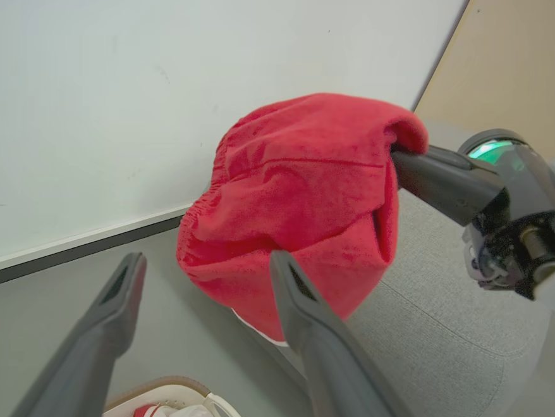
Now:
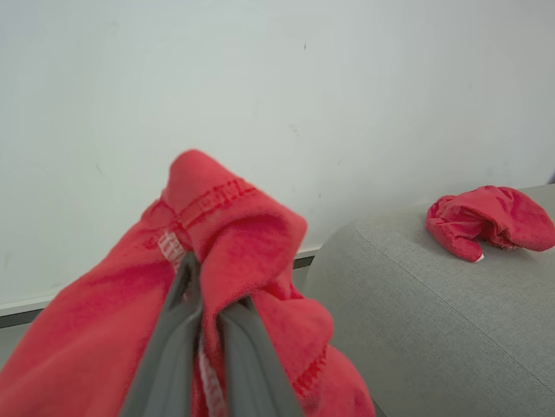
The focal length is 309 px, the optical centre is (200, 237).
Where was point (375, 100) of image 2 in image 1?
[240, 45]
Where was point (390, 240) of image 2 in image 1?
hidden
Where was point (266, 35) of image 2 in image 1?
out of view
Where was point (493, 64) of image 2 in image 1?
[344, 13]
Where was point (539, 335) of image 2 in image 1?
hidden
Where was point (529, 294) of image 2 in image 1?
hidden
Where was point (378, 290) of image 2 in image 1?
hidden
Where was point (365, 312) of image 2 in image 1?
hidden
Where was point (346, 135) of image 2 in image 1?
[216, 81]
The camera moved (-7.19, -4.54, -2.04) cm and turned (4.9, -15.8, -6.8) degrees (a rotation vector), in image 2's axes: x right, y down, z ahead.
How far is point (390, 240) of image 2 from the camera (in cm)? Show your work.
In image 1: hidden, so can't triangulate
Estimated depth ≈ 52.6 cm
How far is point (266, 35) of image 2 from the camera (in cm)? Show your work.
In image 1: out of view, so can't triangulate
Estimated depth ≈ 55.4 cm
